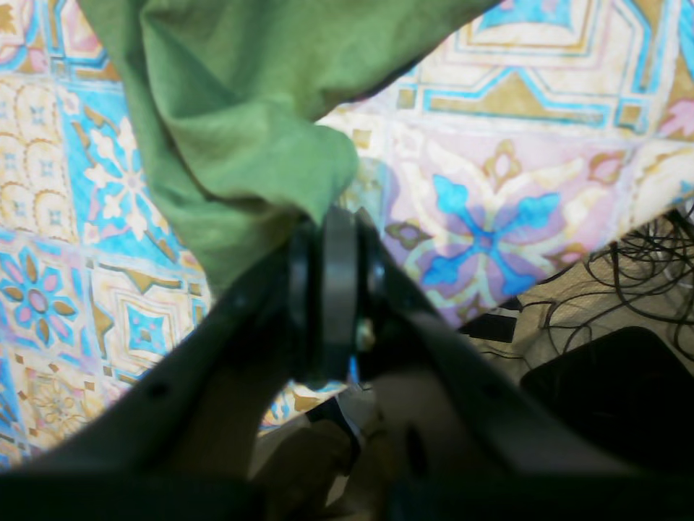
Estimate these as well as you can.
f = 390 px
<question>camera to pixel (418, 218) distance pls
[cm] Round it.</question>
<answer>About 16 cm.</answer>
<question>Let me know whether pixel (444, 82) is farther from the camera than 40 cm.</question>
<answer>No.</answer>
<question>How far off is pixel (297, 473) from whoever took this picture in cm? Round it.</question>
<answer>About 92 cm.</answer>
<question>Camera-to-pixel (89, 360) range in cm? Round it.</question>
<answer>About 25 cm.</answer>
